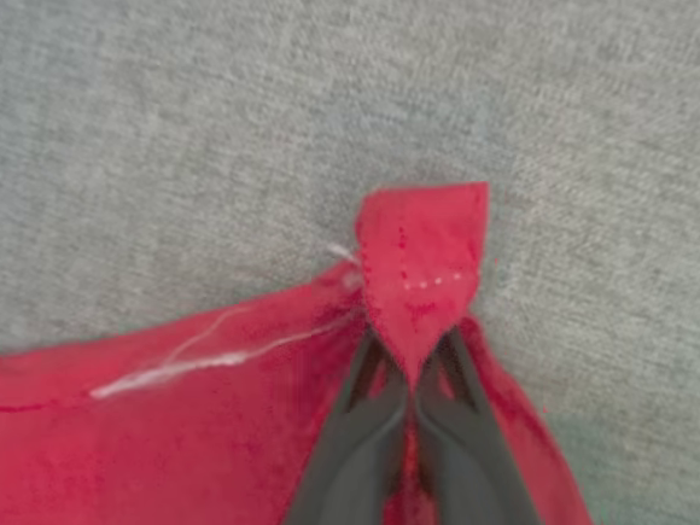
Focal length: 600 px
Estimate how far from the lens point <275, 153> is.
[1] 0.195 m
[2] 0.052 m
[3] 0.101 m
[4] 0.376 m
[3] 0.101 m
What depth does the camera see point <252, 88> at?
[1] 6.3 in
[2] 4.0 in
[2] 4.0 in
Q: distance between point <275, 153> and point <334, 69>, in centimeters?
1.7 cm
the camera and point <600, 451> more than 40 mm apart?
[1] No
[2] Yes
[2] Yes
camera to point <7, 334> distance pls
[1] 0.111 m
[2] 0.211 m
[1] 0.111 m
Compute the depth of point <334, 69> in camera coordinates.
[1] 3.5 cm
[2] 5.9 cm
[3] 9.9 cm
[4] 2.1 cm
[3] 9.9 cm
